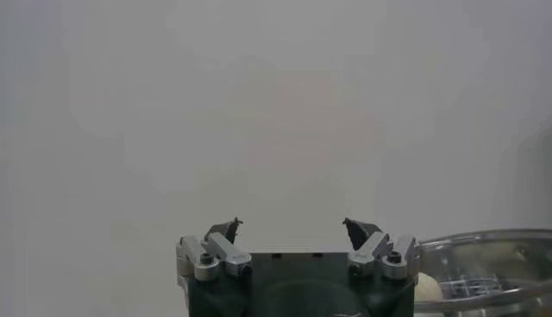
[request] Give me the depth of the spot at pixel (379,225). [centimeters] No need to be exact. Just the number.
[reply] 74
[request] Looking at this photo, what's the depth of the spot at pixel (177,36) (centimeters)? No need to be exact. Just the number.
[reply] 68
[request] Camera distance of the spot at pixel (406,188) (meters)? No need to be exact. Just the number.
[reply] 0.76
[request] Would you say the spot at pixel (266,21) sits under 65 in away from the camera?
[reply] yes
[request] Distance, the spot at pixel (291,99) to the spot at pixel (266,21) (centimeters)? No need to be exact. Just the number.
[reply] 21
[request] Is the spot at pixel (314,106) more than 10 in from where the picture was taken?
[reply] yes
